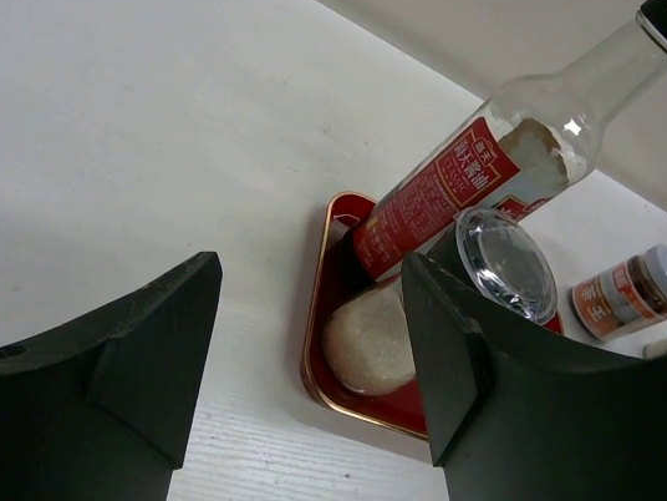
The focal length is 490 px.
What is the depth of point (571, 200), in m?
0.620
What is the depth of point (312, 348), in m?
0.295
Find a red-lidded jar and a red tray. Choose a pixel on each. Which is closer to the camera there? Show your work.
Red-lidded jar: pixel (647, 289), depth ~ 42.2 cm
Red tray: pixel (396, 410), depth ~ 30.7 cm
Compare the depths: 30.7 < 42.2
Closer: red tray
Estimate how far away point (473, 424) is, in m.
0.077
